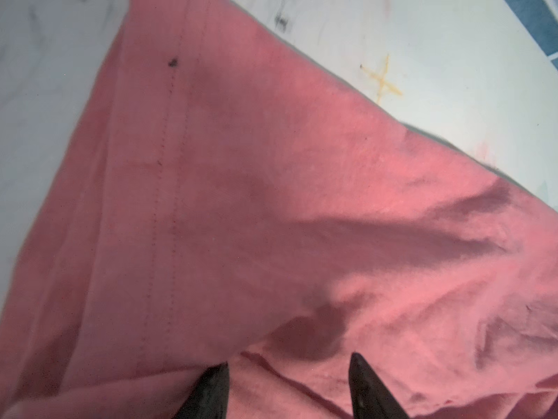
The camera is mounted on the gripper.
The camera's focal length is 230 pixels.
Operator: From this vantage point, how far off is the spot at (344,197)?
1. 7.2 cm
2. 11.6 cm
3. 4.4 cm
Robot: 2
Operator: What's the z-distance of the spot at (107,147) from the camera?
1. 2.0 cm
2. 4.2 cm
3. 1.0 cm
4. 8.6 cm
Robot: 4
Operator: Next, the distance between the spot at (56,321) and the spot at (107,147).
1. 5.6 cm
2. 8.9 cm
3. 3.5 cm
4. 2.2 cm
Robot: 1
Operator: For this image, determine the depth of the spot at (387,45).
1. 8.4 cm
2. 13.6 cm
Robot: 2
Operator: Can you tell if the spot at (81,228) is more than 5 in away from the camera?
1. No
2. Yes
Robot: 1
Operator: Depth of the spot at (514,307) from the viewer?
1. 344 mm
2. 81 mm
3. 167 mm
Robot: 3
